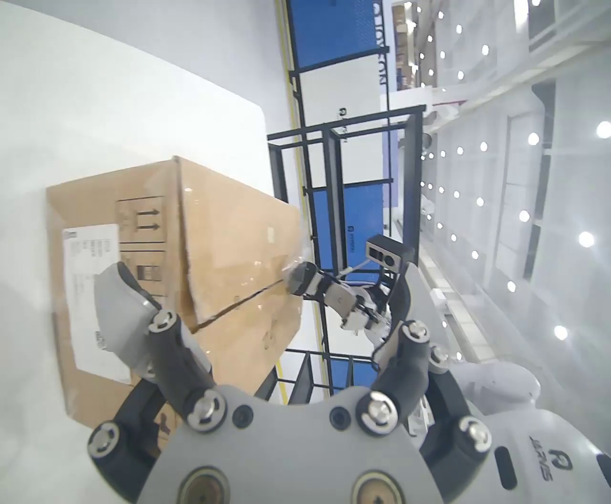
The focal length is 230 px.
Q1. Please estimate how far point (499, 102) lies from the box at pixel (223, 239). (Unit: cm)
A1. 654.6

Q2. Between point (395, 172) and point (205, 206), what's the distance? (Unit: cm)
A2. 291.2

Q3. How far does the camera sit from the box at pixel (223, 239)? (Unit: cm)
A3. 19.9

Q4. What's the camera depth reading for point (205, 206)? (Unit: cm)
A4. 17.7

